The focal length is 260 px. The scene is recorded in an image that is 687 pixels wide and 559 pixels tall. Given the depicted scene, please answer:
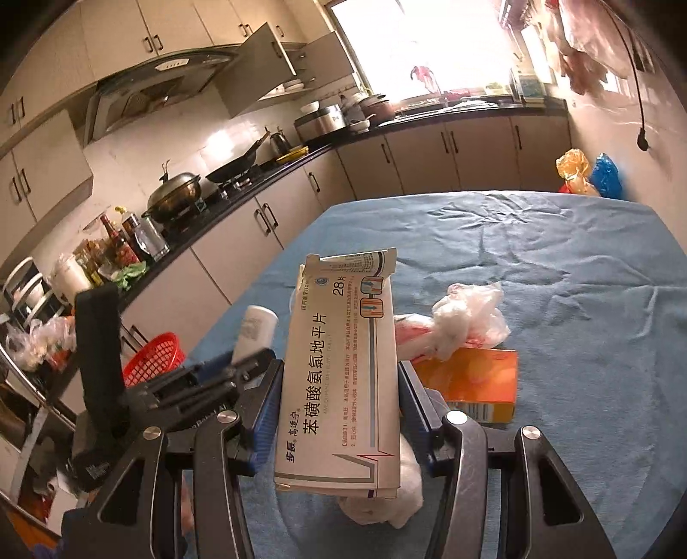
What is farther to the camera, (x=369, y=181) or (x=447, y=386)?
(x=369, y=181)

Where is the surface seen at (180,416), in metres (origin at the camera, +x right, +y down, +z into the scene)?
(-0.084, 0.064, 0.112)

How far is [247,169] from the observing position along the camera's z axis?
126.8 cm

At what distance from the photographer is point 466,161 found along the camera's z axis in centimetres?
117.7

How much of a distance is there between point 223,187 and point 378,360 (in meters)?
1.543

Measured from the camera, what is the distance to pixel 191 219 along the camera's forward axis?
104.2 centimetres

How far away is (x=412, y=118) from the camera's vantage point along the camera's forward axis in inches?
48.61

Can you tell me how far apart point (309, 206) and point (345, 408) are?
140.4cm

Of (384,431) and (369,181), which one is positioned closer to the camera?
(384,431)

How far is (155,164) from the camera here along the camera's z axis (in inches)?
42.57

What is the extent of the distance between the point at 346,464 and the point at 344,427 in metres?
0.016

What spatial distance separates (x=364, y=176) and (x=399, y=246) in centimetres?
141.8

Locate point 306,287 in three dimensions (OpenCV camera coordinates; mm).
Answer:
(-17, -5, 141)

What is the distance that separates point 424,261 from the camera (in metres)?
0.309

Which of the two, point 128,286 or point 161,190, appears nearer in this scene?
point 128,286

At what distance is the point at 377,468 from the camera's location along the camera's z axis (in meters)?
0.086

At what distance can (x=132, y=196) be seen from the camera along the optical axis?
3.321ft
